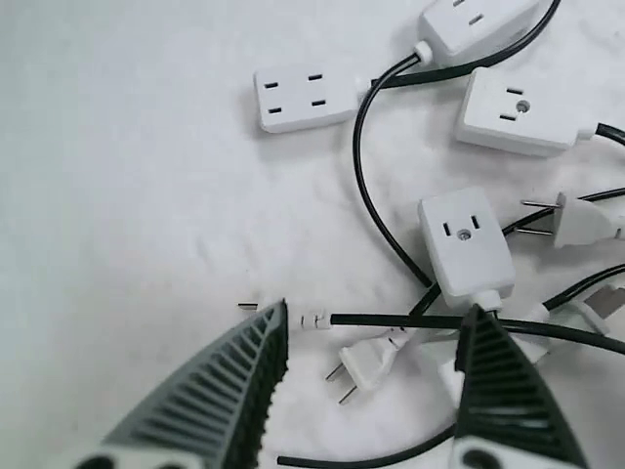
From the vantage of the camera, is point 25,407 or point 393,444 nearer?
point 393,444

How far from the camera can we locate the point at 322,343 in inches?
8.06

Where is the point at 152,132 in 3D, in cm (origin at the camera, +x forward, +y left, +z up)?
(21.7, 7.3, 4.7)

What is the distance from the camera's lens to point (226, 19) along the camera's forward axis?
0.687ft

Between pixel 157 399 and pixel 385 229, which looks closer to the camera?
pixel 157 399

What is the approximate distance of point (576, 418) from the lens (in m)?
0.189

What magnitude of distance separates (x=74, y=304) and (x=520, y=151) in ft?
0.735

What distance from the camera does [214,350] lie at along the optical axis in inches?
4.13

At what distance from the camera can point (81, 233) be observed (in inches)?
8.88

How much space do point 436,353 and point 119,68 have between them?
196mm

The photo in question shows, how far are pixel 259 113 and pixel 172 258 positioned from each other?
3.20 inches

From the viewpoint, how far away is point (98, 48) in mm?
221

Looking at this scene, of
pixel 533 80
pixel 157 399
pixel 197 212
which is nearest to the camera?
pixel 157 399

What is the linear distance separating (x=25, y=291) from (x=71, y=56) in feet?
0.405

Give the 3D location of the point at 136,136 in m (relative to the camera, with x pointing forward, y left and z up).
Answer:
(0.218, 0.081, 0.045)

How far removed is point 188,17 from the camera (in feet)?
0.698

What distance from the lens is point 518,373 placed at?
97 millimetres
